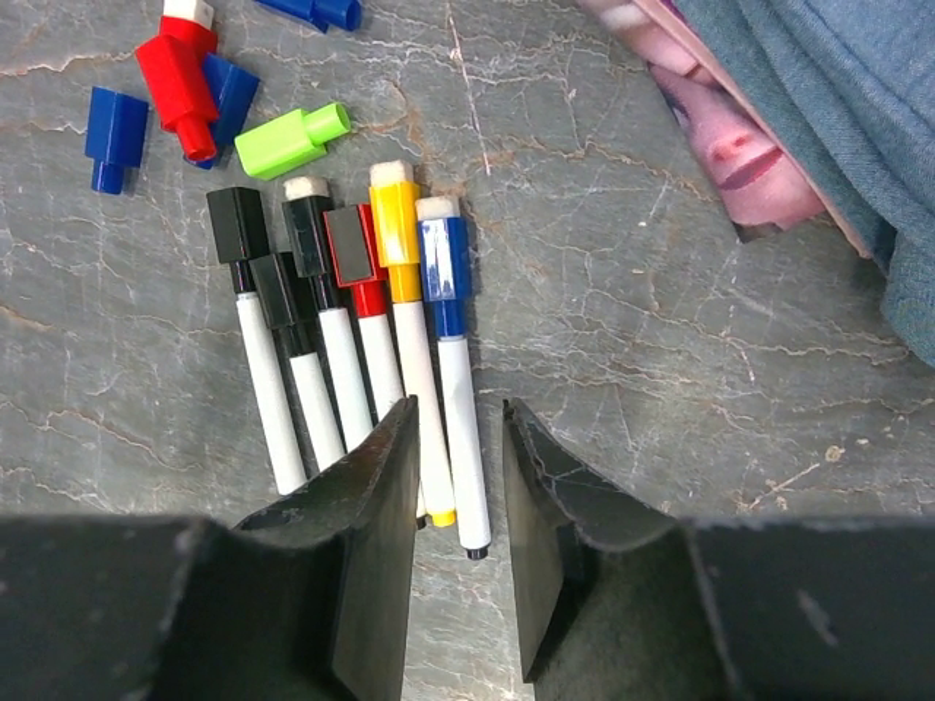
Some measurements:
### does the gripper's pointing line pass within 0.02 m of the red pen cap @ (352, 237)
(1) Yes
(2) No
2

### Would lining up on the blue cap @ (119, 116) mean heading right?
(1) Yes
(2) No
2

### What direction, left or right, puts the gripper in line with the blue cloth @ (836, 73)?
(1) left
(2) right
2

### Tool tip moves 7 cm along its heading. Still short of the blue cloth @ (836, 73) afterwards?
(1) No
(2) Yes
1

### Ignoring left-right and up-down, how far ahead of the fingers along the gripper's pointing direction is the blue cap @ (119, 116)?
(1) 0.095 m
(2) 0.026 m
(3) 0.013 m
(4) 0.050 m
1

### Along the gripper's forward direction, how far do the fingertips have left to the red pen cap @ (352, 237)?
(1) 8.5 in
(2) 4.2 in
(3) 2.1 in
3

